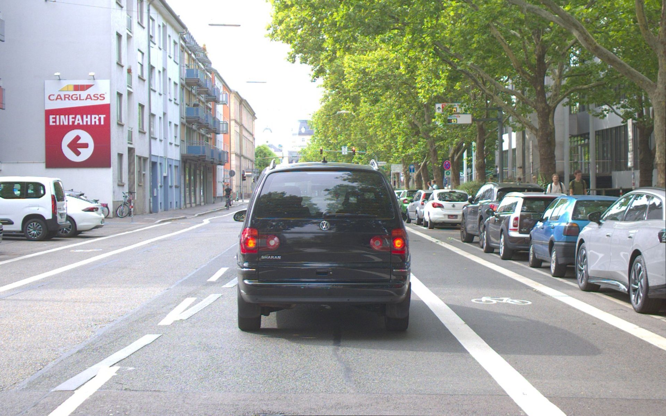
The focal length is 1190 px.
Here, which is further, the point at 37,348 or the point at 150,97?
the point at 150,97

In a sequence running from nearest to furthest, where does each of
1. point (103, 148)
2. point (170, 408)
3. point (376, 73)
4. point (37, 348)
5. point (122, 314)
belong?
point (170, 408) → point (37, 348) → point (122, 314) → point (103, 148) → point (376, 73)

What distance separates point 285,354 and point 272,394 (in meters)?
2.01

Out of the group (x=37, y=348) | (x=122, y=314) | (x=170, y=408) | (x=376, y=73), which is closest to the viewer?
(x=170, y=408)

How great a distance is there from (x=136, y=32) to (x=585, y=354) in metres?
50.1

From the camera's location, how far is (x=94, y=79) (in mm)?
54810

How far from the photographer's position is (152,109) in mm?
65342

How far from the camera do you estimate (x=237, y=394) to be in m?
8.61

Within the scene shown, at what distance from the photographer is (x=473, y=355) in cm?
1070

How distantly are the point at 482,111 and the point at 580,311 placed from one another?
1781 inches

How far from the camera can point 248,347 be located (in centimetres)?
1095

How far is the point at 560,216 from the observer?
21.1m

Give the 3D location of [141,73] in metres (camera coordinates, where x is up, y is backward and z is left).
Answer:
(6.64, -61.02, 9.70)

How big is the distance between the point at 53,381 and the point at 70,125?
47.1 m

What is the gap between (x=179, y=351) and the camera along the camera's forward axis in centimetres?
1056

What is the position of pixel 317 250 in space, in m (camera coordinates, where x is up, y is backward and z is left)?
(-0.43, -11.01, 0.12)

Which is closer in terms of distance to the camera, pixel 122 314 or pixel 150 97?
pixel 122 314

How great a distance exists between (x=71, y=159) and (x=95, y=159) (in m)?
1.13

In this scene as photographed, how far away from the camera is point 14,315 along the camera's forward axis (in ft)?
45.0

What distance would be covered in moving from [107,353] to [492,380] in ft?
11.2

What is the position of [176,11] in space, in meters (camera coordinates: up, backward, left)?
(11.75, -73.23, 9.50)

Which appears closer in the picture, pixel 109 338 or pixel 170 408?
pixel 170 408

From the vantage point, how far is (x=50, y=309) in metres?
14.4
